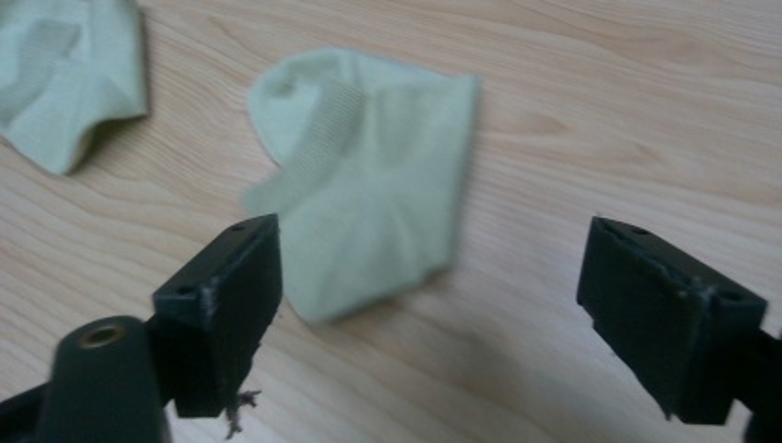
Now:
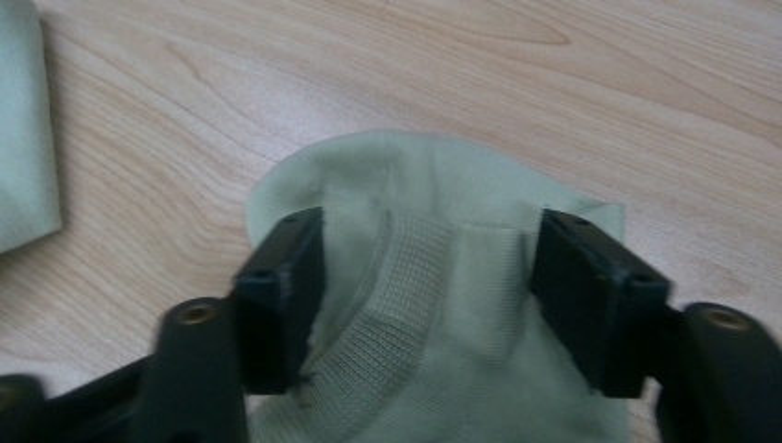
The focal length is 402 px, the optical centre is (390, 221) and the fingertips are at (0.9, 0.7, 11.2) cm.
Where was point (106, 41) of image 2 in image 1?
[175, 19]
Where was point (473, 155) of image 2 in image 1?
[384, 61]
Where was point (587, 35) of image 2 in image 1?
out of view
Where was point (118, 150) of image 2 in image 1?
[181, 76]
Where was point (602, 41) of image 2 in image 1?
out of view
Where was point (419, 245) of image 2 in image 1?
[339, 100]
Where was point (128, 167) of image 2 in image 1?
[185, 84]
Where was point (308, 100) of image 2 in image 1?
[292, 42]
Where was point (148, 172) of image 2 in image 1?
[196, 86]
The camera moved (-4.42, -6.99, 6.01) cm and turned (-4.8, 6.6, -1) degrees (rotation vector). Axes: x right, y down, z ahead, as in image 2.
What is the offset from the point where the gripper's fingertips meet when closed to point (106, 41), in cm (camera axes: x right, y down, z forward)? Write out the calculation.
Match in image 1: (175, 19)
Lens distortion: small
Corrected for the turn = (175, 19) rotated by (4.8, -6.6, 1) degrees = (102, -47)
Shift in y = -47 - 41 = -88 px
Pixels from centre = -47 - 221 = -268 px
Depth = (focal length * move down - pixels from centre * move ahead) / shift = (402 * (-6.99) - (-268) * 6.01) / (-88) = (-2809.98 - (-1610.68)) / (-88) = -1199.3 / (-88) = 13.6 cm
Right of the camera = (x - centre x) * depth / focal length = (106 - 390) * 13.6 / 402 = -9.6 cm
Down from the camera = (y - centre y) * depth / focal length = (41 - 221) * 13.6 / 402 = -6.1 cm
Offset = (right, down, depth) - fingertips = (-9.6, -6.1, 13.6) - (0.9, 0.7, 11.2) = (-10.5, -6.8, 2.4) cm
Between the fingers? no
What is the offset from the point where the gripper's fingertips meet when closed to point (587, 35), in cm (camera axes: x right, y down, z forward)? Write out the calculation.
Match in image 1: out of view, so can't triangulate
Estimated depth: about 13.9 cm
Right of the camera = (x - centre x) * depth / focal length = (587 - 390) * 13.9 / 402 = 6.8 cm
Down from the camera = (y - centre y) * depth / focal length = (35 - 221) * 13.9 / 402 = -6.4 cm
Offset = (right, down, depth) - fingertips = (6.8, -6.4, 13.9) - (0.9, 0.7, 11.2) = (5.9, -7.1, 2.7) cm
Between the fingers? no
